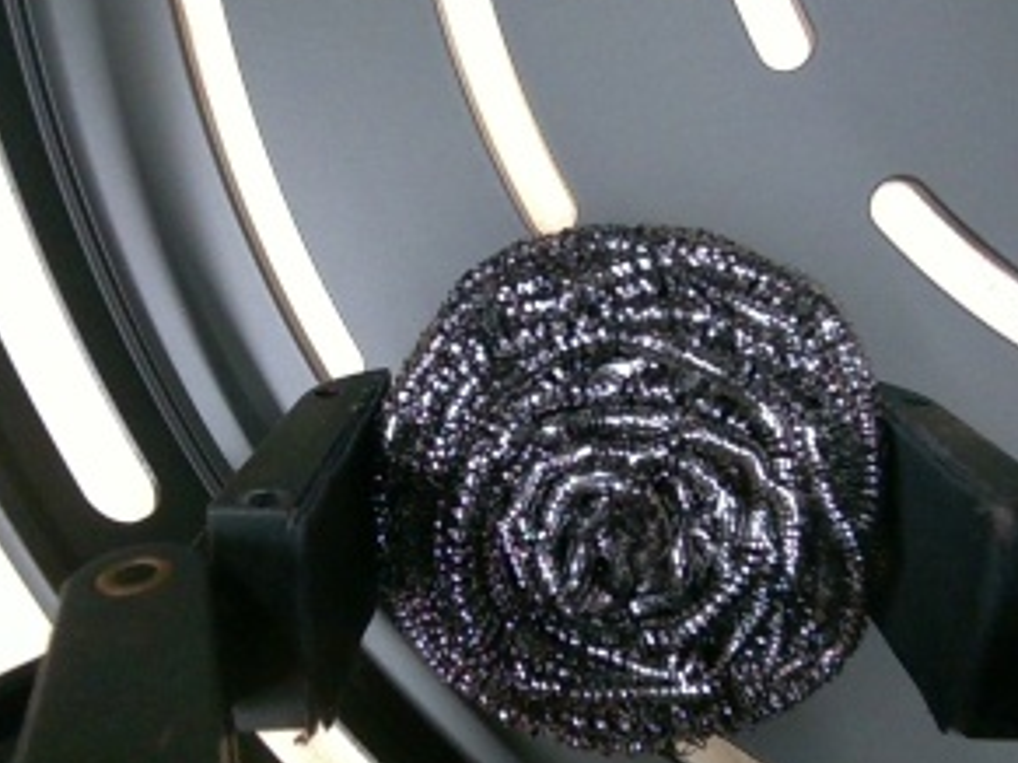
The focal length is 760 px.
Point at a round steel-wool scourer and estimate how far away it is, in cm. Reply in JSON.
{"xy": [631, 498], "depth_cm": 6.3}
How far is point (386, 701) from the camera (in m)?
0.102
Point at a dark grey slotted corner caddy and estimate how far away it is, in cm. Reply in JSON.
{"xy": [981, 85], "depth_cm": 10.5}
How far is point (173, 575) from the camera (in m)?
0.064
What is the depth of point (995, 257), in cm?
10.7
